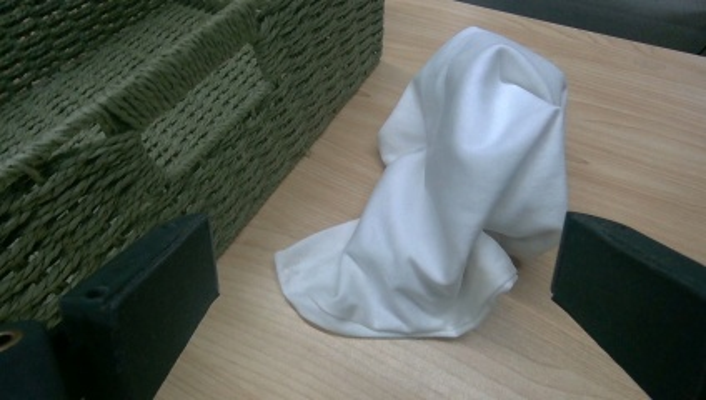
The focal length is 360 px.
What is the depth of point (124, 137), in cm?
14.3
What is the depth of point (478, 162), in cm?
16.7
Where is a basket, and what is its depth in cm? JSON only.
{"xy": [172, 97], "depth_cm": 15.6}
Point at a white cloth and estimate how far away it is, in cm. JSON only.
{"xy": [400, 274], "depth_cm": 18.9}
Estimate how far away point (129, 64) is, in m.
0.338
